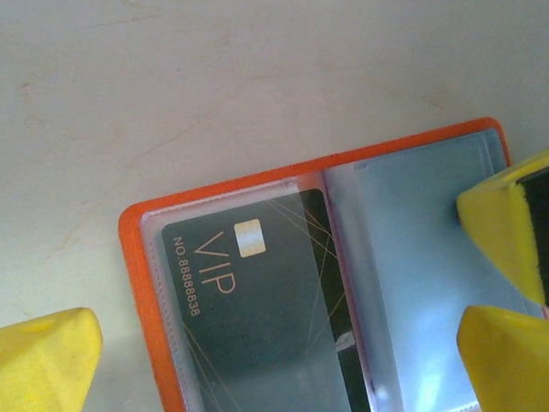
**Quick one: lateral offset from the jaws to the card holder near [131, 237]?**
left 1.9 inches

**I want to know how far the card holder near [131, 237] is from the camera.**
4.8 inches

